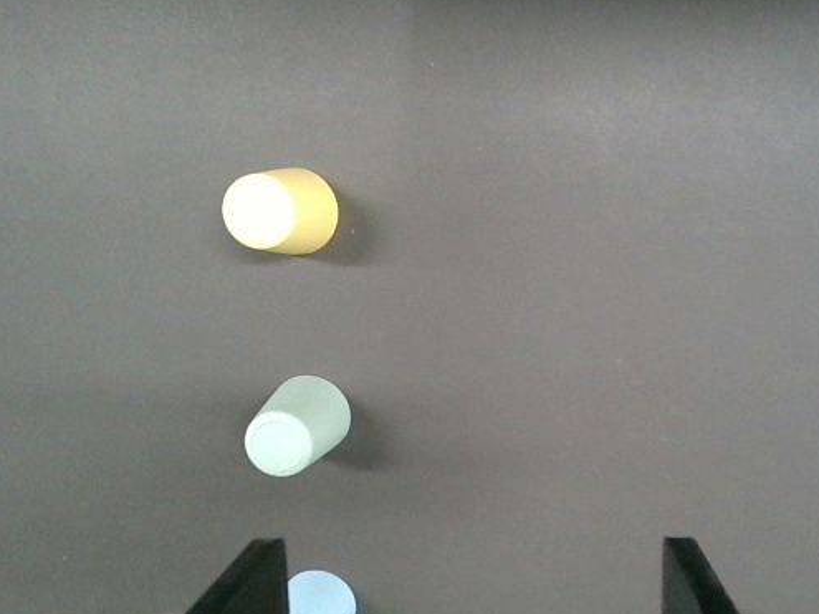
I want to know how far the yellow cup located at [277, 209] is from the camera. About 487 millimeters.
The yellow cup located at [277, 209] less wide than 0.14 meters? Yes.
